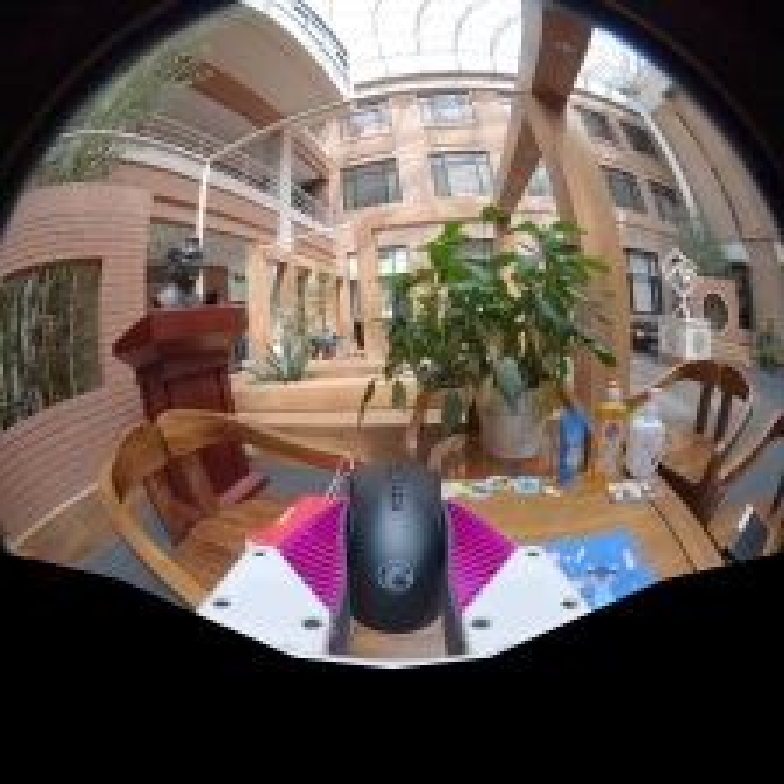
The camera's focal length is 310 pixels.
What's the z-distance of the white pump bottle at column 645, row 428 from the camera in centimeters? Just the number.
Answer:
48.4
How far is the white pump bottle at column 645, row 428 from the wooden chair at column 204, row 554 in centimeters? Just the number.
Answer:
112.3
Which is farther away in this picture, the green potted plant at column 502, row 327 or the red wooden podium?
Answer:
red wooden podium
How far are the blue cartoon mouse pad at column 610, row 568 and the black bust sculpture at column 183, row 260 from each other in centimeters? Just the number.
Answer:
183.3
